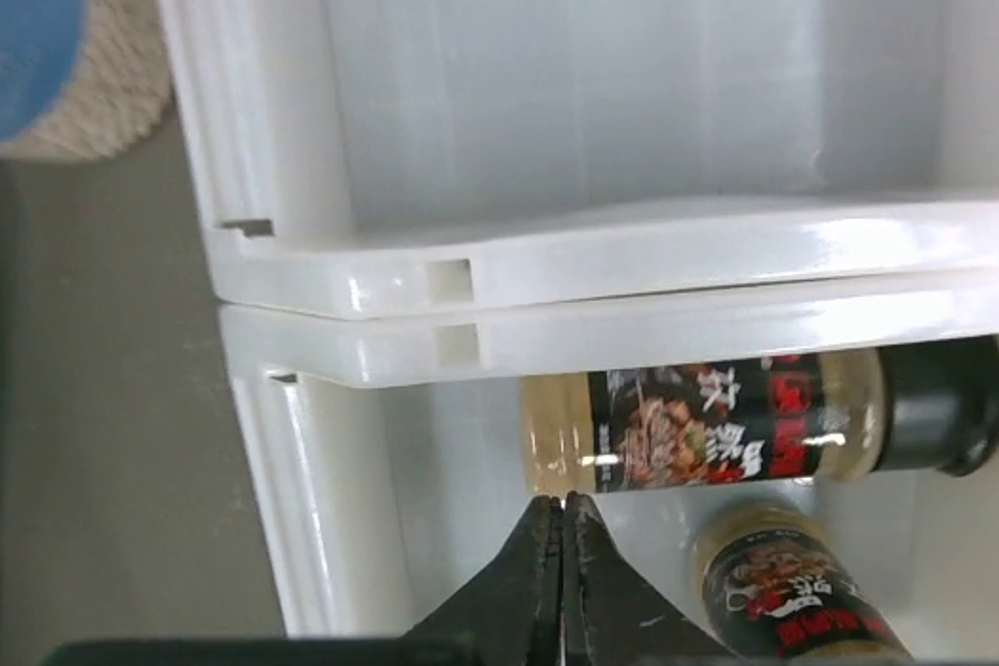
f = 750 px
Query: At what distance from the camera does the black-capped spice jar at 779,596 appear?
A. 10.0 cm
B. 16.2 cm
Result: B. 16.2 cm
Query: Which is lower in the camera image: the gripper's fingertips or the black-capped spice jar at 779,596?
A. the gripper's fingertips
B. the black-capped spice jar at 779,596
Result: B. the black-capped spice jar at 779,596
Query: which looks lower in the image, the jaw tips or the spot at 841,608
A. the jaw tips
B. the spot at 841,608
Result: B. the spot at 841,608
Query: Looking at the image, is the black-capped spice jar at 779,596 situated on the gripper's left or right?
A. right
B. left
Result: A. right
